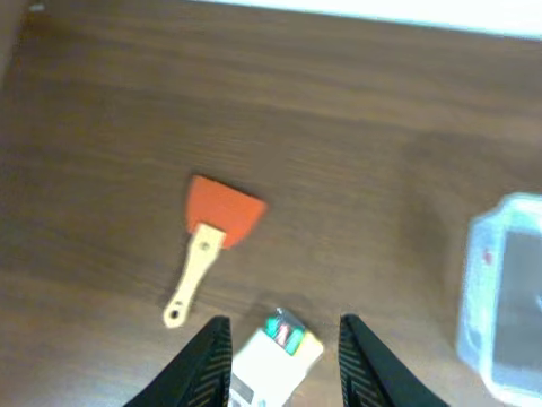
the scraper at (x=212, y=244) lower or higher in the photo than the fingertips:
higher
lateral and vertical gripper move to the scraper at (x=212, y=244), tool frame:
left 9 cm, then down 17 cm
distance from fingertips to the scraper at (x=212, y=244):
37 cm
